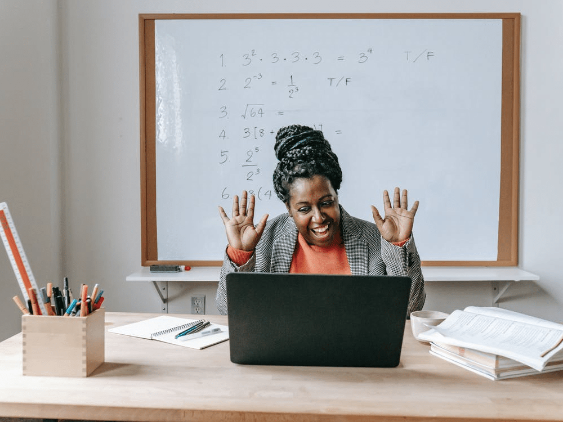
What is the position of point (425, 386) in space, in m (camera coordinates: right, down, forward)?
(0.27, 0.32, 0.93)

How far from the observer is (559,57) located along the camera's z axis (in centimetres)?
255

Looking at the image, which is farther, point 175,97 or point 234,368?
point 175,97

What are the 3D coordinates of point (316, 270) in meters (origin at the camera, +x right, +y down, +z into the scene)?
(0.13, 0.22, 1.90)

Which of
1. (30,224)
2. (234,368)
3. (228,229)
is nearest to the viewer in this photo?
(234,368)

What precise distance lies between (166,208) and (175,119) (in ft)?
1.51

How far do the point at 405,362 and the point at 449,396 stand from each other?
0.20m

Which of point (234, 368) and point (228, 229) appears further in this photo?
point (228, 229)

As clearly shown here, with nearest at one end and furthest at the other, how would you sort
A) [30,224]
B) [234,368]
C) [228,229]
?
1. [234,368]
2. [228,229]
3. [30,224]

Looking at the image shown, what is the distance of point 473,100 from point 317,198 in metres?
1.21

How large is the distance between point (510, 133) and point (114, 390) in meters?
2.32

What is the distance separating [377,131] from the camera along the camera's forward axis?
2.59 meters

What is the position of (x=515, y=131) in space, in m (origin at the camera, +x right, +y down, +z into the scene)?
(1.19, -0.40, 2.55)

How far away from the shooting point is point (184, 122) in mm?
2633

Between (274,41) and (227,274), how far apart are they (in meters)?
1.89

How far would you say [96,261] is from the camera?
2.70m

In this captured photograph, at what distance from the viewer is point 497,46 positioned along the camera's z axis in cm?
255

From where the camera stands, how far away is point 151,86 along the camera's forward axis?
2.63 metres

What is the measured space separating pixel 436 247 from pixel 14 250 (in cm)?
206

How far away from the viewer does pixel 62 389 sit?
0.93 metres

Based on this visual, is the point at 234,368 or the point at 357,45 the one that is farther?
the point at 357,45

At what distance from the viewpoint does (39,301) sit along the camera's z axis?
1.04 meters

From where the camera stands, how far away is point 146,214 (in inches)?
104
